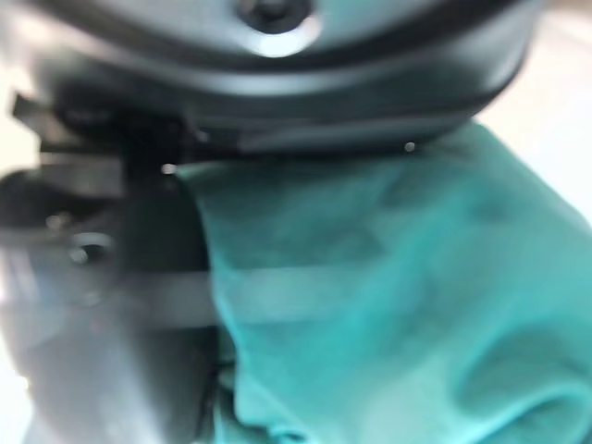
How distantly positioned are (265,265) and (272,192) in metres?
0.024

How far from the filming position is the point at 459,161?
0.281 feet

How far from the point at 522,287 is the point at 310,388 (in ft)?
0.203

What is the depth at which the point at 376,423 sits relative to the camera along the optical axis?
2.84 inches

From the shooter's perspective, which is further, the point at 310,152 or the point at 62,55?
the point at 310,152

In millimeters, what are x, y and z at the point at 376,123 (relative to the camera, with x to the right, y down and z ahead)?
(20, -27, 71)

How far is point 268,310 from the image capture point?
0.063 metres

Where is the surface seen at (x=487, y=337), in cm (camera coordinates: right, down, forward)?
(4.7, 2.6, 6.8)

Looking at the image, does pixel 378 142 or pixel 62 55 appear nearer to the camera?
pixel 62 55

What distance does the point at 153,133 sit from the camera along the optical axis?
2.62 inches

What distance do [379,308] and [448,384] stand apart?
24 millimetres

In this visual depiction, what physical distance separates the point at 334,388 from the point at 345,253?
3.5cm

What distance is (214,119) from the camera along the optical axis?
0.205 feet

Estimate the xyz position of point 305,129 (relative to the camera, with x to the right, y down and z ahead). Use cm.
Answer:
(0.3, -2.5, 6.9)

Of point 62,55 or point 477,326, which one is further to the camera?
point 477,326

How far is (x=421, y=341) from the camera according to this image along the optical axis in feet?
0.218

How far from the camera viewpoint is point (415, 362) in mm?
67

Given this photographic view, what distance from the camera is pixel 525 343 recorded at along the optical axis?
72 millimetres

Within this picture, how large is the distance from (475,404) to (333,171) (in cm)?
6.6

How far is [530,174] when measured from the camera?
0.083 m
